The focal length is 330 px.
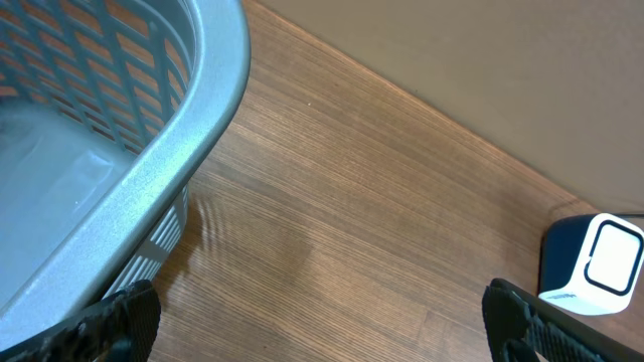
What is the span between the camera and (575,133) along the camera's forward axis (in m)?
0.429

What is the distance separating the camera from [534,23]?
1.106ft

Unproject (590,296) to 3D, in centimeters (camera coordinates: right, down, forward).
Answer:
(32.6, 14.0, 39.5)

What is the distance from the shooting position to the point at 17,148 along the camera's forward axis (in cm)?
33.2

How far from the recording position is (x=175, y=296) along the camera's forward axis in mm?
336

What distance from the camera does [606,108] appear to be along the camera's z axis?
381mm

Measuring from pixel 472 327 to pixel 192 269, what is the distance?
13.53 inches

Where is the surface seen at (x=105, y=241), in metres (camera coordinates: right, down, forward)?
(-0.062, 0.017, 0.092)

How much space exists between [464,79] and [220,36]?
39.7cm

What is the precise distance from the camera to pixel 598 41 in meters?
0.326

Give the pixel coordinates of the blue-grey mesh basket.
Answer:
[151,151]

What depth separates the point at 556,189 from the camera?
1.689 feet

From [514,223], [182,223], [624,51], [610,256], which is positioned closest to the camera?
[182,223]

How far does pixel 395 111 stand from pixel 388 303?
0.268 meters

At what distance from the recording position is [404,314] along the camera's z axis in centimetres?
39.1

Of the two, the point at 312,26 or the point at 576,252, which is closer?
the point at 576,252

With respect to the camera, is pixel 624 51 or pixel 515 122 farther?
pixel 515 122

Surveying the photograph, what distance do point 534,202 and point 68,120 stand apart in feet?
2.029
